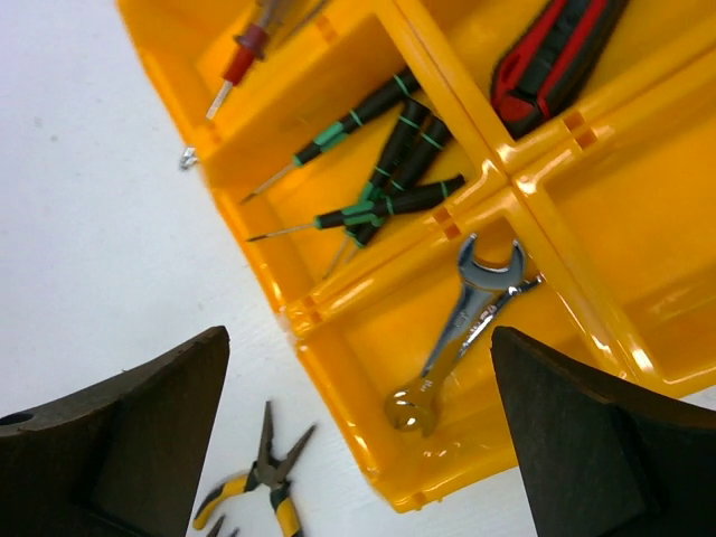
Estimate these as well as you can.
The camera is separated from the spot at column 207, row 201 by 0.363 meters.
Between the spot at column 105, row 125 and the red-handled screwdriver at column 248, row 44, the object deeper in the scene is the spot at column 105, row 125.
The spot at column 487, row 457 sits 0.219 meters from the camera.
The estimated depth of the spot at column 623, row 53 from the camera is 0.240 meters.
